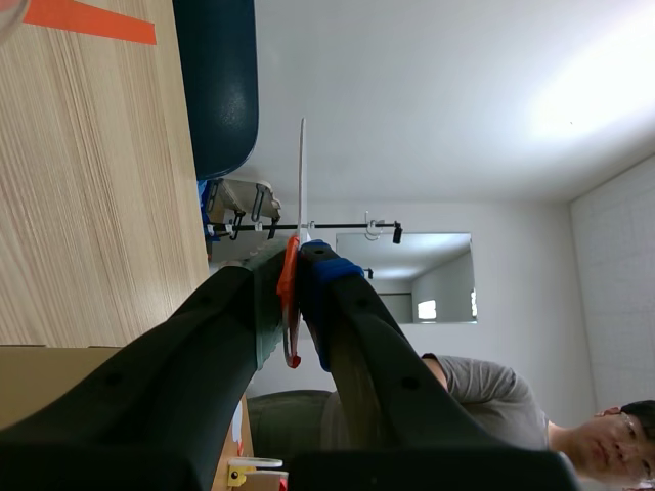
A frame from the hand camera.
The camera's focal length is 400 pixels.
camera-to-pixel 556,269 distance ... 2.45 m.
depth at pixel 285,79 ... 1.40 m.
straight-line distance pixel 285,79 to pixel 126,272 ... 1.22 m.
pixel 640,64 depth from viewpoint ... 1.32 m.
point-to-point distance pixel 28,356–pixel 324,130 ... 1.64 m.
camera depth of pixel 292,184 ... 2.27 m.
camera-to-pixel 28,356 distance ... 0.18 m.
